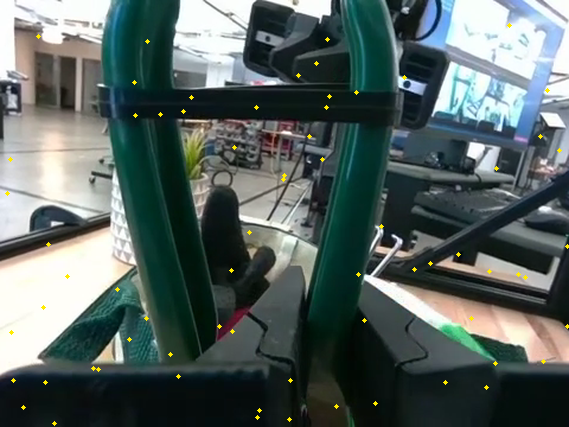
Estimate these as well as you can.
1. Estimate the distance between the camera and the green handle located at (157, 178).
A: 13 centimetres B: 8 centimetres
B
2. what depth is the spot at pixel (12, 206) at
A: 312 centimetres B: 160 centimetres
A
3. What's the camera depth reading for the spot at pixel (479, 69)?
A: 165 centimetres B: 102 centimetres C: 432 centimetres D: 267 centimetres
B
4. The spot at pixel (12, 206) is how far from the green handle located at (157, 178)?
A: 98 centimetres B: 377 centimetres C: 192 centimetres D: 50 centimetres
B
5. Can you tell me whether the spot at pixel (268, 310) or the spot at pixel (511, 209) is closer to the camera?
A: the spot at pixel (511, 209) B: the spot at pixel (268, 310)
B
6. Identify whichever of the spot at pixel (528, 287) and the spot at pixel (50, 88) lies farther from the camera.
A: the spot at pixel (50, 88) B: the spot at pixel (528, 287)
A
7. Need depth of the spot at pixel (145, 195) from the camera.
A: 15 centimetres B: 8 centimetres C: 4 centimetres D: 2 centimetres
B
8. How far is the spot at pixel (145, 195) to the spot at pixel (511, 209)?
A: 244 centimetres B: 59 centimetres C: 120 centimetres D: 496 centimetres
B
